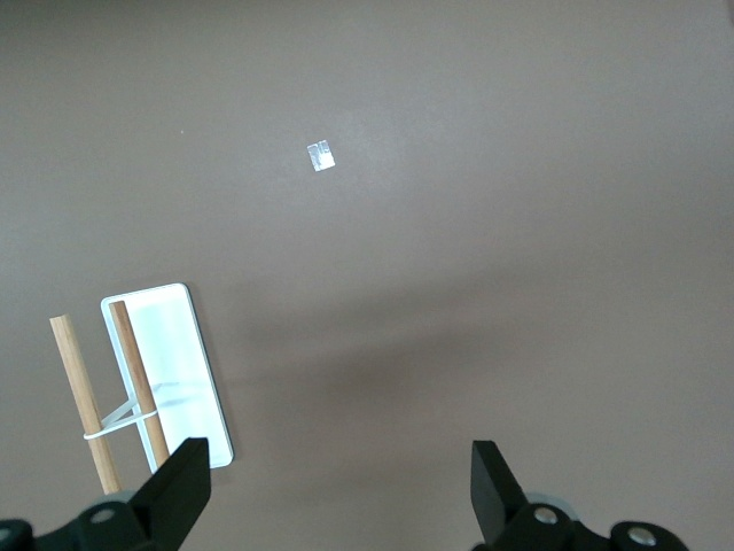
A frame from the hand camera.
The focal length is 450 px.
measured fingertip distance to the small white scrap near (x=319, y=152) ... 15.8in
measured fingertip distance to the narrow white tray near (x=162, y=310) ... 17.4in
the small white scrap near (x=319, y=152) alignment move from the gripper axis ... left 1.9in; up 7.0in
